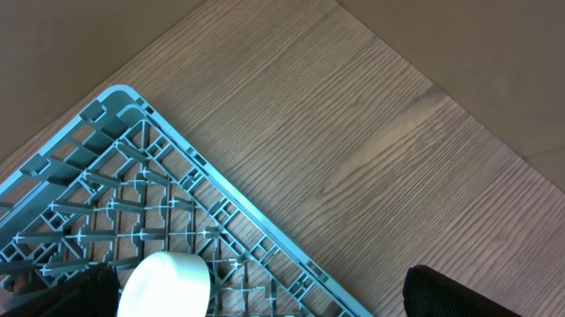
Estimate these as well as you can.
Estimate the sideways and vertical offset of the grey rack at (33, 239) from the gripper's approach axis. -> Left 29 cm and down 17 cm.
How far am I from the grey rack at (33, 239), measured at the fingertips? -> 41 cm.
